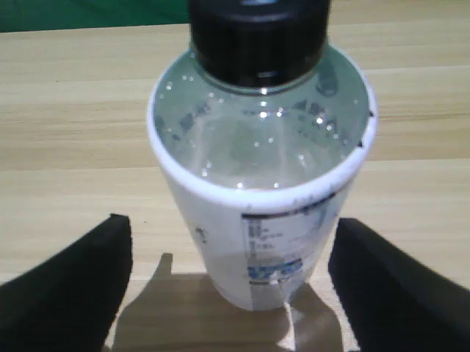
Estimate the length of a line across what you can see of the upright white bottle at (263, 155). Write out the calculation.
Real size ≈ 5.4 cm
Edges: (156, 155), (366, 155)
Size in the image = 366 − 156 = 210 px
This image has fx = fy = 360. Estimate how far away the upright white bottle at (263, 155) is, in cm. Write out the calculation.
Distance = focal length × real size / size in the image = 360 × 5.4 / 210 = 9.3 cm
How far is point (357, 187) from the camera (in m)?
0.25
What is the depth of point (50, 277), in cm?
7.9
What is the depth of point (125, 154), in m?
0.28
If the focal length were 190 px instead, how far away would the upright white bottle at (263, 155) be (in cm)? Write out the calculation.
Distance = focal length × real size / size in the image = 190 × 5.4 / 210 = 4.9 cm
